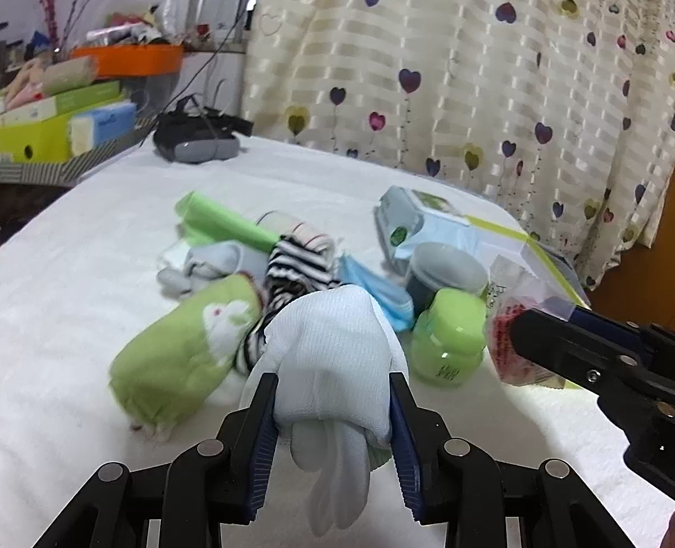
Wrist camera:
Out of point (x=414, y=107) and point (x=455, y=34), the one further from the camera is point (x=414, y=107).
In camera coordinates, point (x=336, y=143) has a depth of 797 millimetres.
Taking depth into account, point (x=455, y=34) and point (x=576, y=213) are 663 millimetres apart.
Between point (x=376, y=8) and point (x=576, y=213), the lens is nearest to point (x=376, y=8).
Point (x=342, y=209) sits 457 millimetres from the camera.
